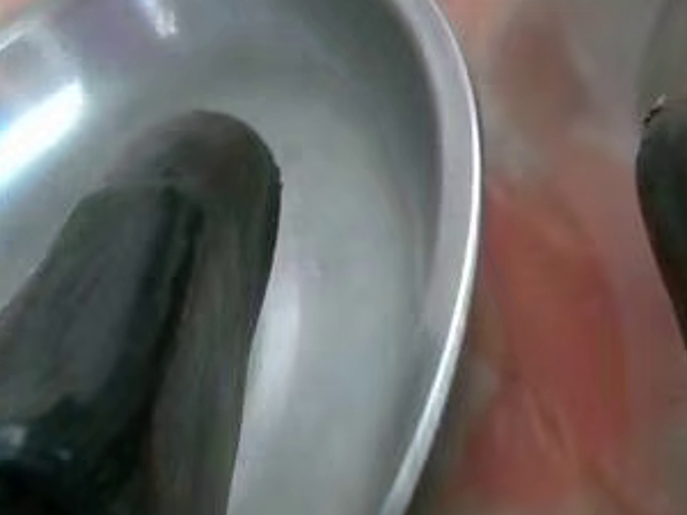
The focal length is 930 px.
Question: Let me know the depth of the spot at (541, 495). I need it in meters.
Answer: approx. 0.119 m

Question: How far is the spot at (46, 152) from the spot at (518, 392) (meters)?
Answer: approx. 0.150 m

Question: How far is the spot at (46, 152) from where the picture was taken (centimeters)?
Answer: approx. 23.6 cm

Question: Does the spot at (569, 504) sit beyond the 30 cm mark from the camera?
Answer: nope

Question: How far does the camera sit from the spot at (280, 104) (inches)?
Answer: approx. 7.6 in

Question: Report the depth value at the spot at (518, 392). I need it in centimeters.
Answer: approx. 13.0 cm

